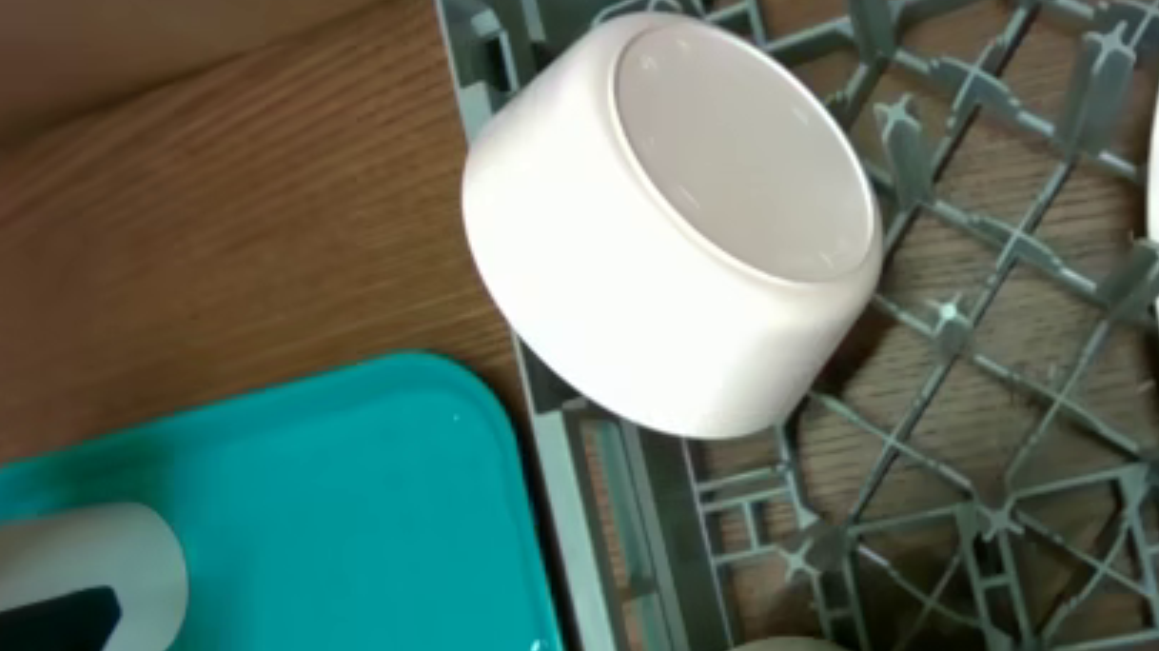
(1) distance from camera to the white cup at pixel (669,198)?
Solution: approximately 0.209 metres
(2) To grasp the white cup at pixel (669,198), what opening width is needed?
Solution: approximately 0.099 metres
